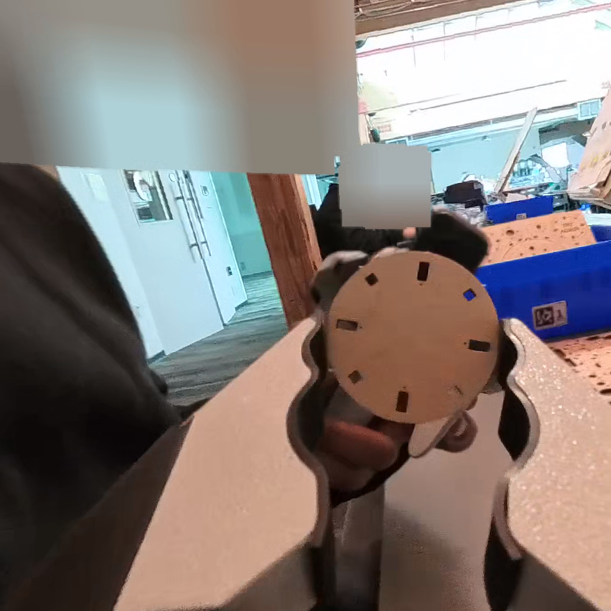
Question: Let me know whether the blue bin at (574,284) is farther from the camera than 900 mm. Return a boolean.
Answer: false

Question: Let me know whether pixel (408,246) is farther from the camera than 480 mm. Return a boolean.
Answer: false

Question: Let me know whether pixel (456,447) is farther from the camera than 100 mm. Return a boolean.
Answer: true

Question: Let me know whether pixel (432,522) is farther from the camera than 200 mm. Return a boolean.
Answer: true

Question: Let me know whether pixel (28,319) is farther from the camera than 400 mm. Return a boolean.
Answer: false

